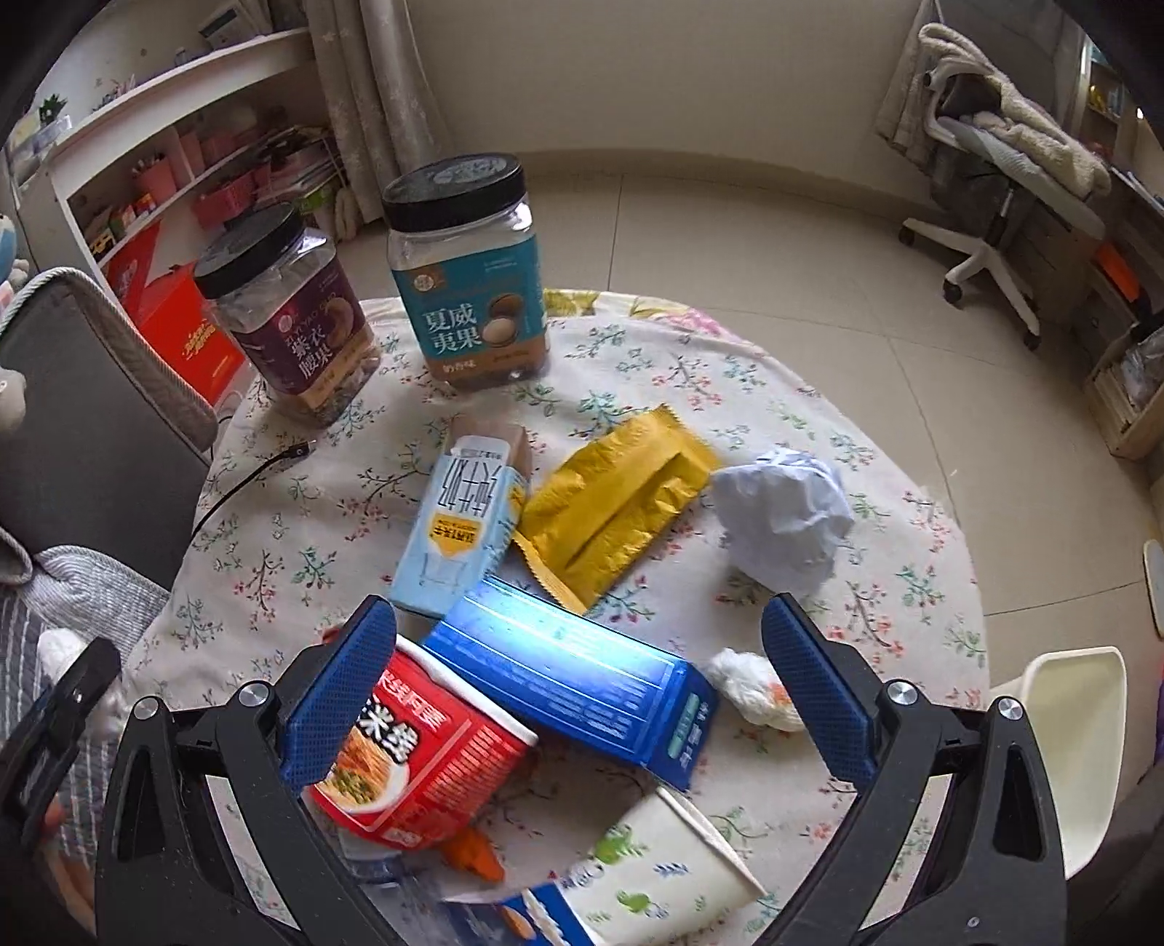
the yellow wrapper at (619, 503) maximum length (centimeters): 12.9
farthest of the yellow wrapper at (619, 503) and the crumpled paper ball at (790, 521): yellow wrapper
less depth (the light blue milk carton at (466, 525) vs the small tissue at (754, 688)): small tissue
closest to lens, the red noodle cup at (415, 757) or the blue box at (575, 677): red noodle cup
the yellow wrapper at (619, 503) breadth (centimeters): 7.2
